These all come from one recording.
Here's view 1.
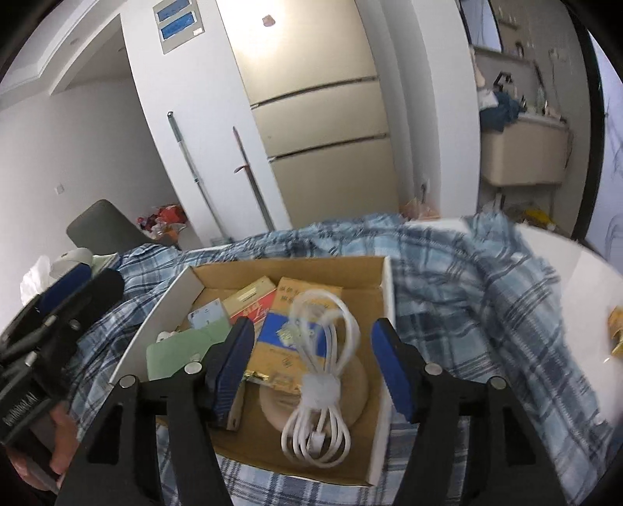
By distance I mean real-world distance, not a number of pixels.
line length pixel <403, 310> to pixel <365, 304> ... 3.8 cm.
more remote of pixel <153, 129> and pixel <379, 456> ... Pixel <153, 129>.
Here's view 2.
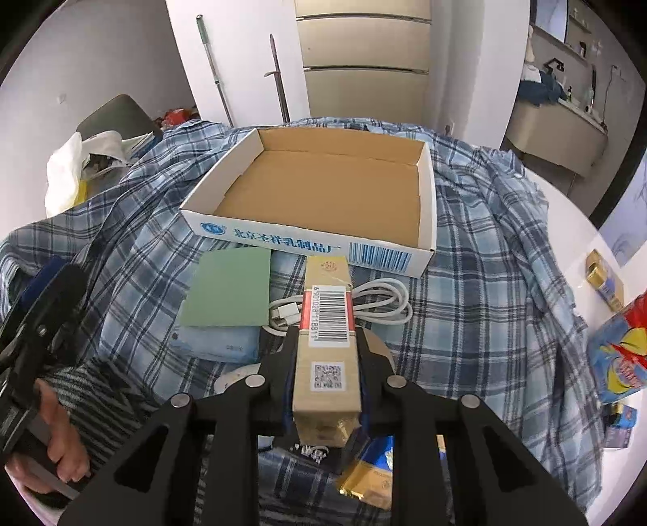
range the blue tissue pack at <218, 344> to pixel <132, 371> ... 11.7 cm.
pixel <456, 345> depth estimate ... 17.3 cm.
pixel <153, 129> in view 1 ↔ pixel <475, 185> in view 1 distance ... 209.6 cm.
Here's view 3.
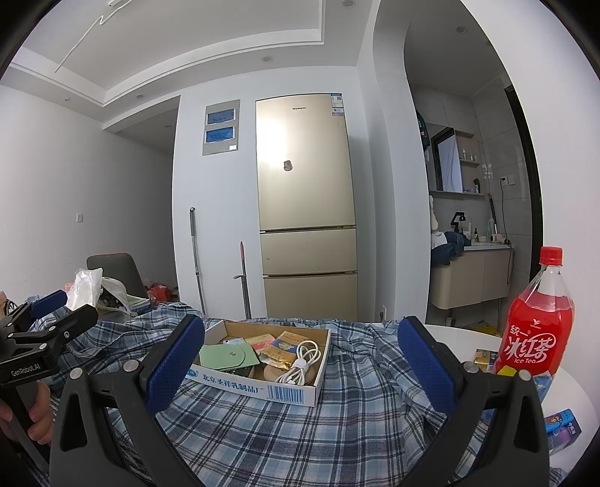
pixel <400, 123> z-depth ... 120.7 cm.
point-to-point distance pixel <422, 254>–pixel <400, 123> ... 84.7 cm.
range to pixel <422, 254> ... 127.5 cm.
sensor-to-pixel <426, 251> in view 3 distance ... 127.1 cm.
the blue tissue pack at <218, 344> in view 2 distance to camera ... 16.5 cm.
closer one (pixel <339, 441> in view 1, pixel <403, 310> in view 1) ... Pixel <339, 441> in view 1.
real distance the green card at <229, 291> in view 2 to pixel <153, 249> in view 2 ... 13.6 cm.
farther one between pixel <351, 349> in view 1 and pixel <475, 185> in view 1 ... Pixel <475, 185> in view 1.
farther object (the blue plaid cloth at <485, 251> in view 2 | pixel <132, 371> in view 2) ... The blue plaid cloth at <485, 251> in view 2.
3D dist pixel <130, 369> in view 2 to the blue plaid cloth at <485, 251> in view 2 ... 37.7 cm.
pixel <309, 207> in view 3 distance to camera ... 122.4 cm.
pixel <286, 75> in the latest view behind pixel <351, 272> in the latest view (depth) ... 39.4 cm.
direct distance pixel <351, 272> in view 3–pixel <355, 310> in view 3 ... 22.3 cm.
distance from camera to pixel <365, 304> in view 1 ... 22.0 cm.
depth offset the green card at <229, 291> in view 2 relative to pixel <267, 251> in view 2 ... -4.1 cm.
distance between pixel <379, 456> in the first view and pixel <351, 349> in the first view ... 7.6 cm.
